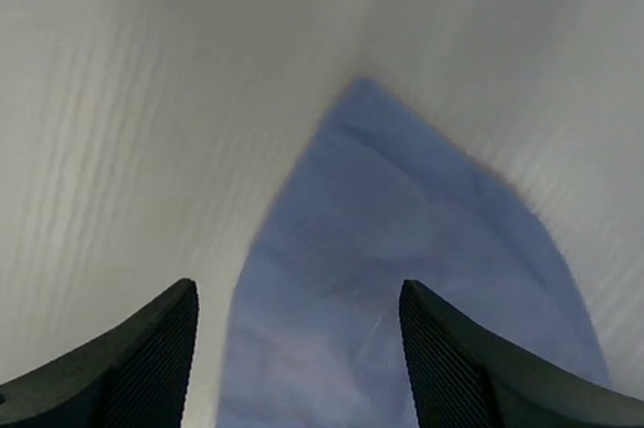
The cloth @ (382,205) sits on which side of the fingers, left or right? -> Right
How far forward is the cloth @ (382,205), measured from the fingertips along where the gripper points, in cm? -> 3.2 centimeters
